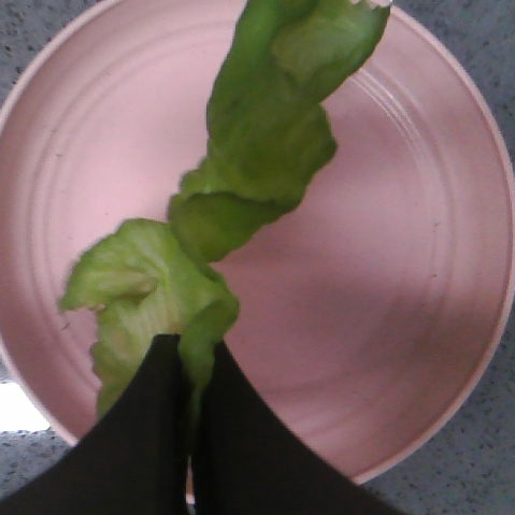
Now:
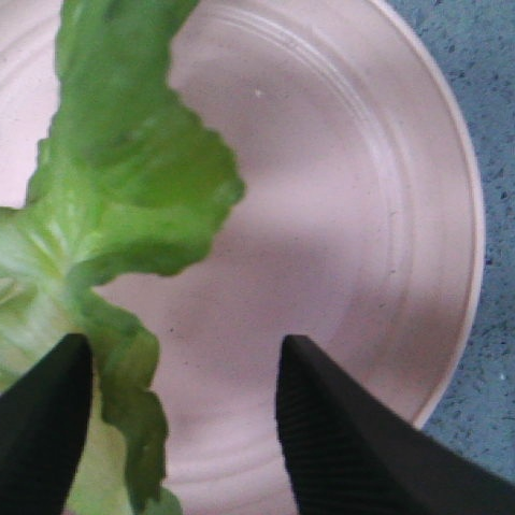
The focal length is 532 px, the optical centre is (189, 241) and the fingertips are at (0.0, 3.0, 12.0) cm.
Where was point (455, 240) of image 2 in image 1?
[493, 250]
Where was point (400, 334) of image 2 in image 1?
[438, 331]
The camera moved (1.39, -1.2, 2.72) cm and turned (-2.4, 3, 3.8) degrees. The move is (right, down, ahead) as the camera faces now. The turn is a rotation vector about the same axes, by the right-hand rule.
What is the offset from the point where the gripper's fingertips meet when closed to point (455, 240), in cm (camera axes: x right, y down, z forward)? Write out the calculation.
In image 1: (493, 250)
Lens distortion: small
With the camera's turn undone = (493, 250) rotated by (2.4, -3, -3.8) degrees = (457, 209)
Disparity in y = 209 − 240 = -31 px
Pixels from centre = 209 − 241 = -32 px
Depth = (focal length × move down − pixels from centre × move ahead) ÷ disparity = (532 × (-1.2) − (-32) × 2.72) ÷ (-31) = (-638.4 − (-87.04)) ÷ (-31) = -551.36 ÷ (-31) = 17.8 cm
Right of the camera = (x − centre x) × depth ÷ focal length = (455 − 189) × 17.8 ÷ 532 = 8.9 cm
Down from the camera = (y − centre y) × depth ÷ focal length = (240 − 241) × 17.8 ÷ 532 = 0.0 cm
Offset = (right, down, depth) − fingertips = (8.9, 0.0, 17.8) − (0.0, 3.0, 12.0) = (8.9, -3.0, 5.8) cm
Between the fingers? no
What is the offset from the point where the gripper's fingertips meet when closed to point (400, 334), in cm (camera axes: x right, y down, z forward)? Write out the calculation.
In image 1: (438, 331)
Lens distortion: small
With the camera's turn undone = (438, 331) rotated by (2.4, -3, -3.8) degrees = (408, 291)
Disparity in y = 291 − 334 = -43 px
Pixels from centre = 291 − 241 = 50 px
Depth = (focal length × move down − pixels from centre × move ahead) ÷ disparity = (532 × (-1.2) − 50 × 2.72) ÷ (-43) = (-638.4 − 136) ÷ (-43) = -774.4 ÷ (-43) = 18.0 cm
Right of the camera = (x − centre x) × depth ÷ focal length = (400 − 189) × 18.0 ÷ 532 = 7.1 cm
Down from the camera = (y − centre y) × depth ÷ focal length = (334 − 241) × 18.0 ÷ 532 = 3.1 cm
Offset = (right, down, depth) − fingertips = (7.1, 3.1, 18.0) − (0.0, 3.0, 12.0) = (7.1, 0.1, 6.0) cm
Between the fingers? no
